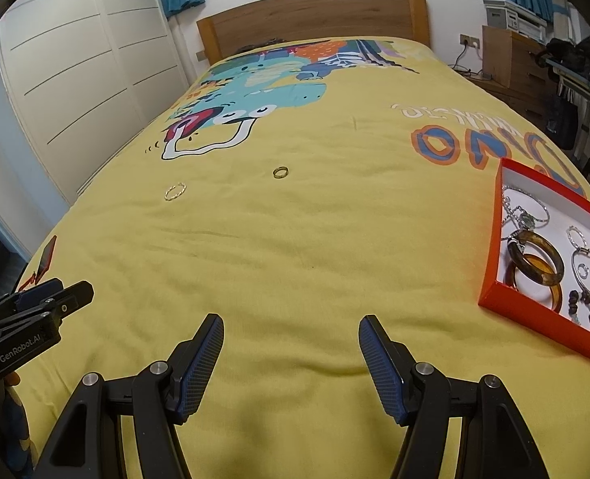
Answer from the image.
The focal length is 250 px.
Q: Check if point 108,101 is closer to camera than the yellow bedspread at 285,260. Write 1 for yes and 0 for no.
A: 0
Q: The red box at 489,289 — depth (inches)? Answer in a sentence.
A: The red box at 489,289 lies at roughly 5.8 in from the camera.
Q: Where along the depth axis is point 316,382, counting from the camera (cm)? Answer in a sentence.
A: The depth of point 316,382 is 15.2 cm.
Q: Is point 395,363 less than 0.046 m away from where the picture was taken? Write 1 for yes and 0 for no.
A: 0
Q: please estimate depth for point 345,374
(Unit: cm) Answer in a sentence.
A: Along the camera's viewing axis, point 345,374 is 15.2 cm out.
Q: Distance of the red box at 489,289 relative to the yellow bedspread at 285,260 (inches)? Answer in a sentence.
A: As the crow flies, the yellow bedspread at 285,260 to the red box at 489,289 is 7.0 in.
